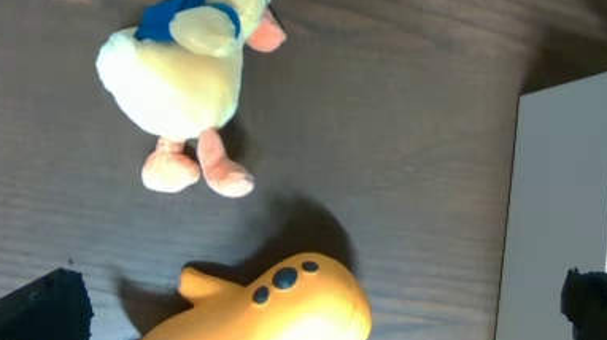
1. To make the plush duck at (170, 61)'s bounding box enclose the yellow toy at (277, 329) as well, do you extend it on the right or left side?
right
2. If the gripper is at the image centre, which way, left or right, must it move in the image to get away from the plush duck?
right
